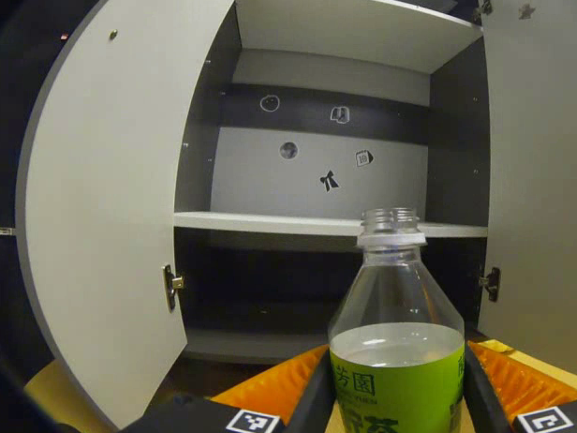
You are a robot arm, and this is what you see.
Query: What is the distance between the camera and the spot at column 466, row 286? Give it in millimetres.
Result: 447 millimetres
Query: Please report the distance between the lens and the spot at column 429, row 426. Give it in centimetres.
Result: 8.5 centimetres
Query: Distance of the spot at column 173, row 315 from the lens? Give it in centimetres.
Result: 36.5 centimetres
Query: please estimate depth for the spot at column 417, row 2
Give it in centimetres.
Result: 50.7 centimetres
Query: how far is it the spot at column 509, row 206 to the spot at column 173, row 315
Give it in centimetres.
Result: 49.8 centimetres
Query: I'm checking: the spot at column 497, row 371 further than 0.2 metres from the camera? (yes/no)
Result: No
